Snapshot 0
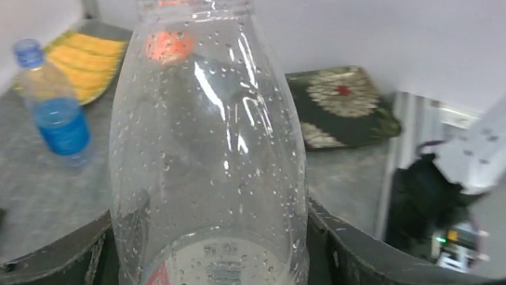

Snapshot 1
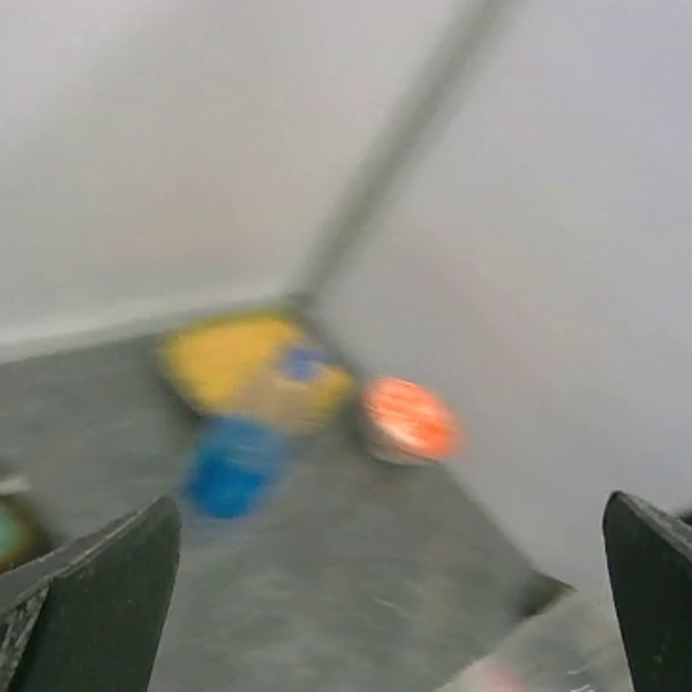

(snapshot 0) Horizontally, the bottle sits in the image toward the left.
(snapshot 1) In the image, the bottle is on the left.
